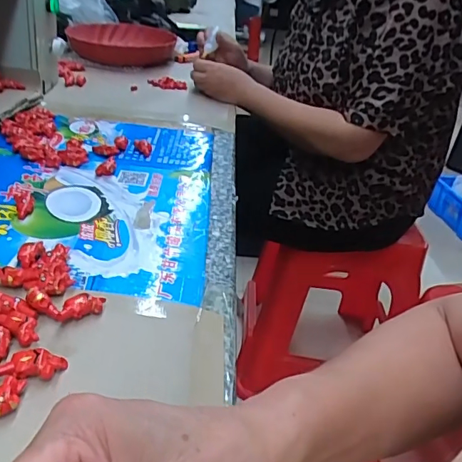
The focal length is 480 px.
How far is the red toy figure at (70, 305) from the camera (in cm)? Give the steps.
Edges: (25, 300), (103, 309)
Physical size ≈ 5.8 cm
Apparent size = sqrt((103 - 25)^2 + (309 - 300)^2) = 79 px
Distance from the camera = focal length * physical size / apparent size = 480 * 5.8 / 79 = 35.2 cm
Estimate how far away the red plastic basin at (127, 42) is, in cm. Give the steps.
Edges: (67, 40), (176, 40)
Physical size ≈ 25.1 cm
Apparent size = 176 - 67 = 109 px
Distance from the camera = focal length * physical size / apparent size = 480 * 25.1 / 109 = 110.5 cm
